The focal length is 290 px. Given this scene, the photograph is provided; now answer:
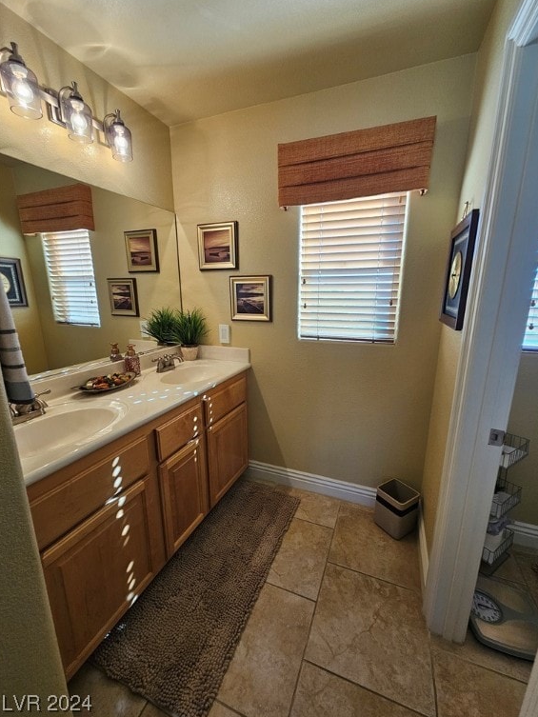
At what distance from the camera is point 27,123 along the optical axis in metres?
1.23

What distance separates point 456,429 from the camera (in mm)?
1061

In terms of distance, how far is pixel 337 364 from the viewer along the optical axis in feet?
6.06

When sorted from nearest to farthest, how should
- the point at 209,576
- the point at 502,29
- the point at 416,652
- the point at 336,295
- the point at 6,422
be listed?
1. the point at 6,422
2. the point at 502,29
3. the point at 416,652
4. the point at 209,576
5. the point at 336,295

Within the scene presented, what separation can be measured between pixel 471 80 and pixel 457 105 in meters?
0.10

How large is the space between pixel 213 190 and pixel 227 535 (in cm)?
218

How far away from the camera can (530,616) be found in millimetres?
1267

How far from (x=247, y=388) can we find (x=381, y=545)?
1262mm

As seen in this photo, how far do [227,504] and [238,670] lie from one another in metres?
0.90

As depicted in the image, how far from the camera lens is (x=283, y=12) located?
1148mm

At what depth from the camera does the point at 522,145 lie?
84 cm

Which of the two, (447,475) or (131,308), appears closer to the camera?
(447,475)

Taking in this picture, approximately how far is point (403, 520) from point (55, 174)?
2532 mm

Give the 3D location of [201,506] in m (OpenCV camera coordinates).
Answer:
(-0.38, 0.84, 1.64)

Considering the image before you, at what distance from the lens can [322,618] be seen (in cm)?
128

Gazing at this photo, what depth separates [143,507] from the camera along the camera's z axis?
1236mm

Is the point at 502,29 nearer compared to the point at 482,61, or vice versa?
the point at 502,29

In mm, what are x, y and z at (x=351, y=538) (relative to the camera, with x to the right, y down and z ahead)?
(488, 1061, 1697)

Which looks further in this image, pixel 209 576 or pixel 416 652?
pixel 209 576

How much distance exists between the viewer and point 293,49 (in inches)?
52.0

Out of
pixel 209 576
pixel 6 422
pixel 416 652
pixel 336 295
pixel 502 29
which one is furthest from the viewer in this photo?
pixel 336 295

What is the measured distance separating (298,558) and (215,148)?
2.51 metres

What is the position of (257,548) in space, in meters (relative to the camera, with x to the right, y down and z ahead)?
(-0.06, 1.07, 1.62)
